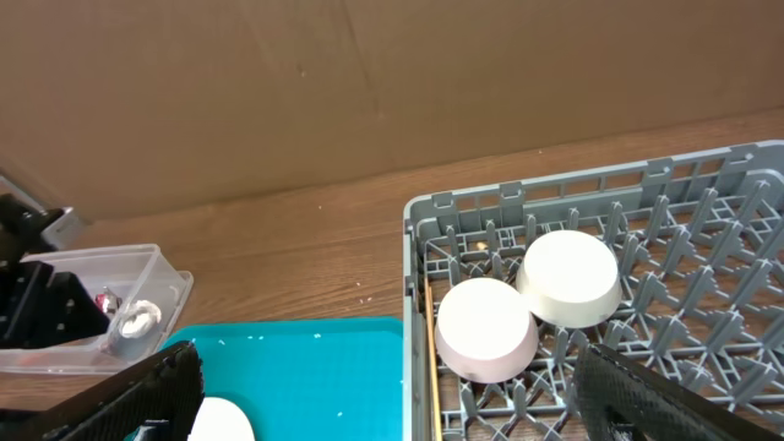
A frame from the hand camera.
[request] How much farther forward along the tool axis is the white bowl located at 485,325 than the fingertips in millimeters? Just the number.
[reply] 269
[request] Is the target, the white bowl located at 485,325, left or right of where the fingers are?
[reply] right
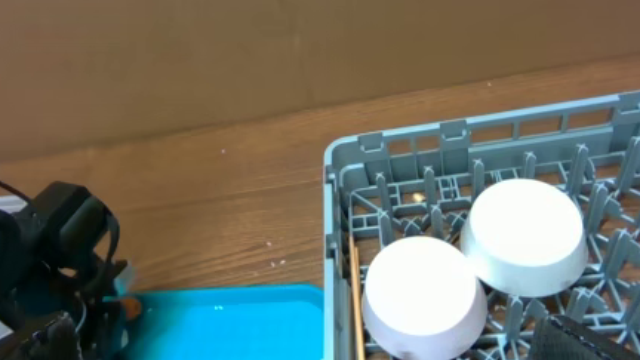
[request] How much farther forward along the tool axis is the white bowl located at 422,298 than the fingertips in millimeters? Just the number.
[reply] 265
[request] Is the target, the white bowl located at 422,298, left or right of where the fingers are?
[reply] right
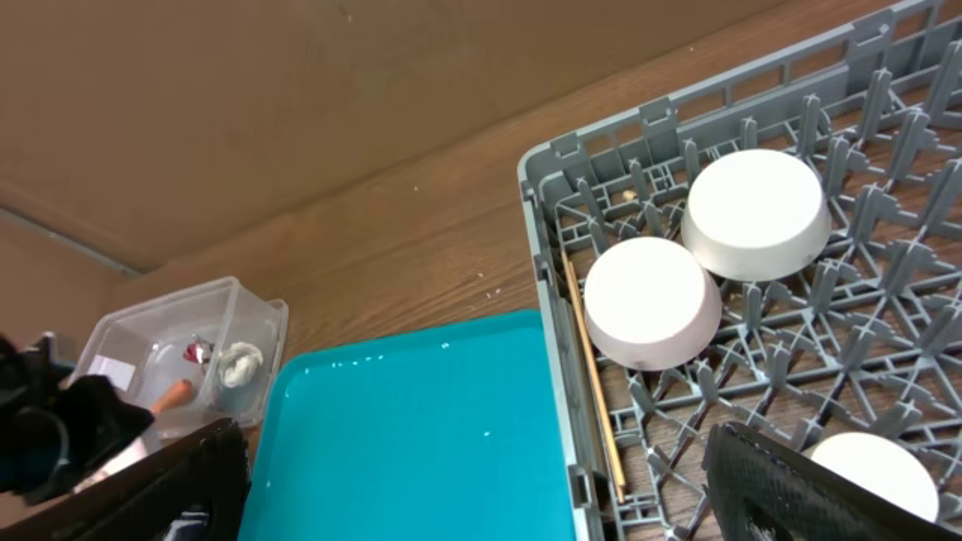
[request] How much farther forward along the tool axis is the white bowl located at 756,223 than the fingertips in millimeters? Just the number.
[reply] 300
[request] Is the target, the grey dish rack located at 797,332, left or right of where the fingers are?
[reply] right
